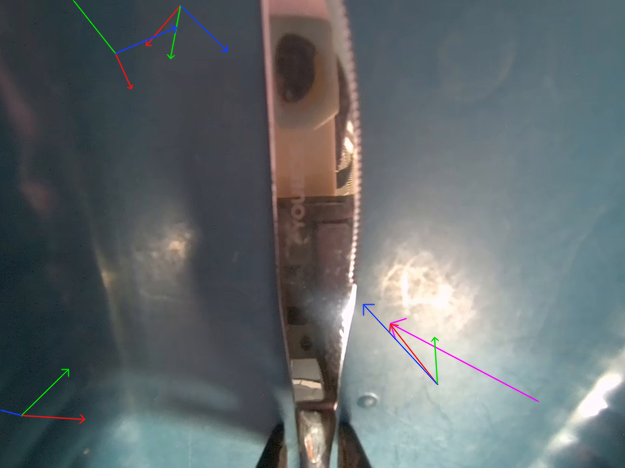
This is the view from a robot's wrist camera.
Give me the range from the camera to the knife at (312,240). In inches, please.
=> about 2 inches
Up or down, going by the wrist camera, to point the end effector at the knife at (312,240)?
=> up
